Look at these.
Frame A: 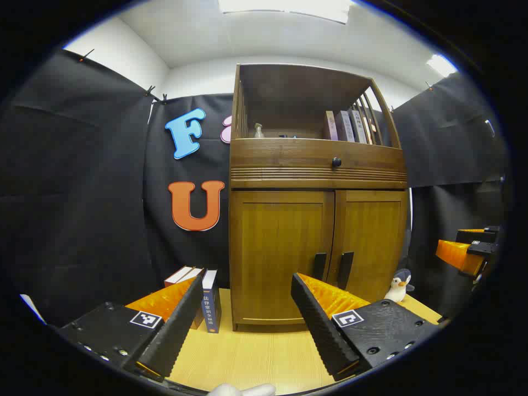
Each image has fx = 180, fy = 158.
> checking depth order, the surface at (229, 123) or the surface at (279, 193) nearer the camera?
Pretty sure it's the surface at (279, 193).
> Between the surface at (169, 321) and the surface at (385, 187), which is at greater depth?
the surface at (385, 187)
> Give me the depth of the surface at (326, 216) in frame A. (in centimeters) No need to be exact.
43 cm from the camera.
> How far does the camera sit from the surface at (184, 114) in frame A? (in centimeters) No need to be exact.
91 cm, roughly.
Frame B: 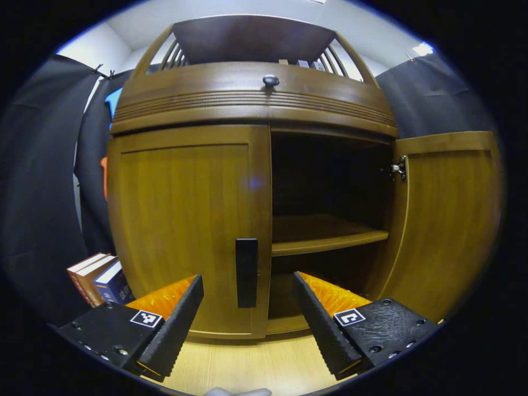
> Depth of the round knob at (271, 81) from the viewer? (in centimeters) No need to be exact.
I'd say 21 cm.
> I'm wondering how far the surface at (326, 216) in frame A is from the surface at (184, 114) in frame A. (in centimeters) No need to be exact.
My estimate is 104 cm.
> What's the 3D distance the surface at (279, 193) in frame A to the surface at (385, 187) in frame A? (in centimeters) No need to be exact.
Roughly 32 cm in a straight line.
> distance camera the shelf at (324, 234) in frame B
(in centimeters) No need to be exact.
I'd estimate 33 cm.
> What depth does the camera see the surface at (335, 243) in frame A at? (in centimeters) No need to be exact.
Maybe 43 cm.
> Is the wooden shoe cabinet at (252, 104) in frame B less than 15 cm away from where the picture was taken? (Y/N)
N
